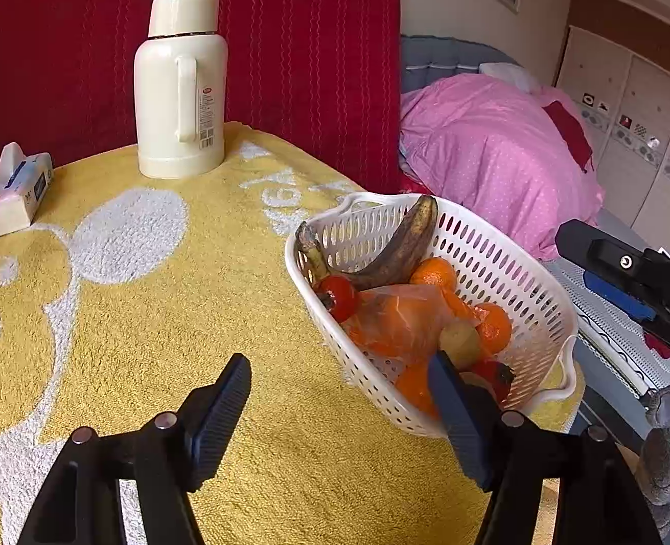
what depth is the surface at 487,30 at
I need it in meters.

1.476

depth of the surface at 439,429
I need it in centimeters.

10.4

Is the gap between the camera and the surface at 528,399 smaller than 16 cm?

yes

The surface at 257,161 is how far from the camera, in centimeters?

40.8

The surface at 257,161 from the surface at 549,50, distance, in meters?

3.555

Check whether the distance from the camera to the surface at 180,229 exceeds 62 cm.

no

